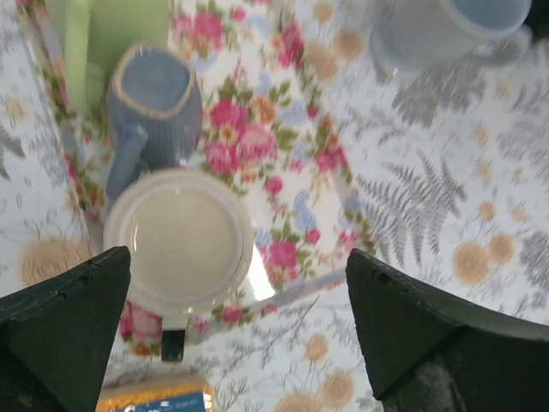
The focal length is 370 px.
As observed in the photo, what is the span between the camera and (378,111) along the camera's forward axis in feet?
1.176

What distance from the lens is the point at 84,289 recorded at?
0.101 m

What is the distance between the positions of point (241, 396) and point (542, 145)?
0.401 meters

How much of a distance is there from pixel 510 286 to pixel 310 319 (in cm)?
21.4

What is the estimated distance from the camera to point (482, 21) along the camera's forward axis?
31.7 centimetres

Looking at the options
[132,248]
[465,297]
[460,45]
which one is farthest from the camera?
[465,297]

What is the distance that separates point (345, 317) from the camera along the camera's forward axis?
319 mm

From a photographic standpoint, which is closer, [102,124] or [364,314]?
[364,314]

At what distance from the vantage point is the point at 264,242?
0.301 m

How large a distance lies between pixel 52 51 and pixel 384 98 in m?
0.291

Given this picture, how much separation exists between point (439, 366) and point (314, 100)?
0.276 metres

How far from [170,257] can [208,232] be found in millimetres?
25

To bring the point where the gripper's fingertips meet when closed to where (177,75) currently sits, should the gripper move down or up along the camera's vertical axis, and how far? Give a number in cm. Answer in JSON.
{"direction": "up", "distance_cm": 9.5}

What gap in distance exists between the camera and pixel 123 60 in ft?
0.649

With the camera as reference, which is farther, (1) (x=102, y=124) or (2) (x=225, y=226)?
(1) (x=102, y=124)

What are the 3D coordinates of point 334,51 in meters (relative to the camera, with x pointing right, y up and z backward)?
(0.056, 0.144, -0.352)

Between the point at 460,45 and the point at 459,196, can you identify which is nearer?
the point at 460,45

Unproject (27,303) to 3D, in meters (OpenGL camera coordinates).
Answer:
(-0.059, -0.023, -0.082)

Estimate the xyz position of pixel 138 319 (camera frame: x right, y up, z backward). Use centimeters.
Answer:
(-9.9, -8.2, -25.8)

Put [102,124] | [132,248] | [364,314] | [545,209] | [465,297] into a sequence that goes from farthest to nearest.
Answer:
[545,209] → [465,297] → [102,124] → [132,248] → [364,314]

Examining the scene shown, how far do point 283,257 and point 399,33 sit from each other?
0.716 feet

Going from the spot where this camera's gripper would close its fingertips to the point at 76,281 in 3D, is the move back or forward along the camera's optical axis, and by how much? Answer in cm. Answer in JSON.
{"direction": "back", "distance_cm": 5.0}

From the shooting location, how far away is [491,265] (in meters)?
0.376

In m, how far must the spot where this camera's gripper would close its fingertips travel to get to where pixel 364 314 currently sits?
0.053

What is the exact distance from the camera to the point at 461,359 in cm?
7.4

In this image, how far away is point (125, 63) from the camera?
0.198 meters

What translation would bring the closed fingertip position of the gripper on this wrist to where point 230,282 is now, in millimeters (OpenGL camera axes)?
(-9, -23, -57)
